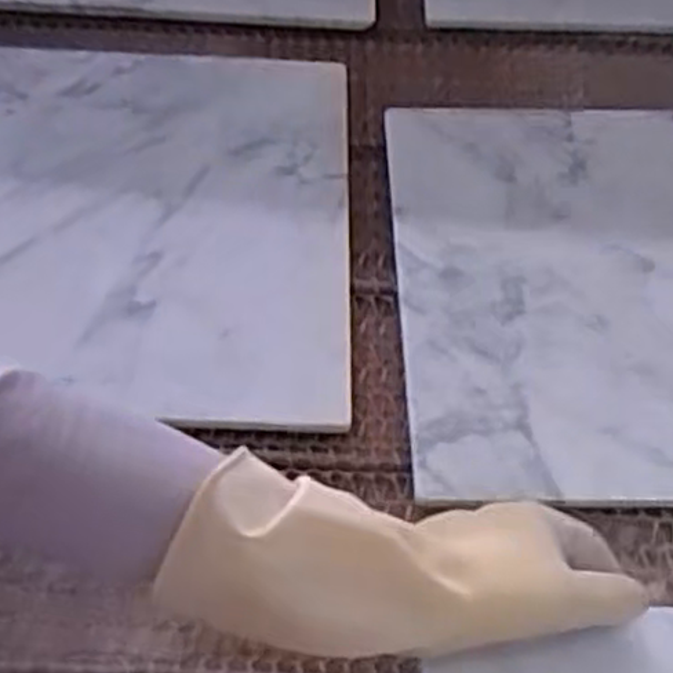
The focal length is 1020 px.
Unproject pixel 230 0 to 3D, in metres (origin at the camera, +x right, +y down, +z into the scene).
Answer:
(-0.078, -0.246, 0.767)

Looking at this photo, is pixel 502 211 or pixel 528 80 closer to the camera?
pixel 502 211

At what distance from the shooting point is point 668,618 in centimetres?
50.0

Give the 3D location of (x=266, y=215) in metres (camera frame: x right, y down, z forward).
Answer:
(-0.045, -0.077, 0.657)

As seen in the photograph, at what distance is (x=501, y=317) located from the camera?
621mm

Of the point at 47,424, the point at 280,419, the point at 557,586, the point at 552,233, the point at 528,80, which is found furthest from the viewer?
the point at 528,80

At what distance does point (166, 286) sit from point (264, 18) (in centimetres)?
26.3

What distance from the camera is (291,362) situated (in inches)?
23.49

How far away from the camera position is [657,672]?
47.7 cm

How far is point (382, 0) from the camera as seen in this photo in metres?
0.794

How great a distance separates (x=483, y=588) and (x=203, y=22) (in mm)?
509

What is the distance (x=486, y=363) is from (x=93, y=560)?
0.925 feet

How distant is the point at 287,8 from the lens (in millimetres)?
775

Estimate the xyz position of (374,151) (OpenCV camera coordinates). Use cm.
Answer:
(2.6, -12.7, 71.5)

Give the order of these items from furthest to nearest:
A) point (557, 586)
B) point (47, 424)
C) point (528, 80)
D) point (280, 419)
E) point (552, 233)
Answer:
point (528, 80) > point (552, 233) > point (280, 419) > point (557, 586) > point (47, 424)

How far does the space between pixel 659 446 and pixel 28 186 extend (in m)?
0.422

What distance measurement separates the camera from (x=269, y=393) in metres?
0.586

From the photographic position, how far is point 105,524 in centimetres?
39.0

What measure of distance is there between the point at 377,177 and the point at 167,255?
16.3 centimetres

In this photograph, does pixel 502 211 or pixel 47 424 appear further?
pixel 502 211

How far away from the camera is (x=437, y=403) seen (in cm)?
57.8

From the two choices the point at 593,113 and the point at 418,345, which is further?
the point at 593,113

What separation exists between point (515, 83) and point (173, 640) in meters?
0.467
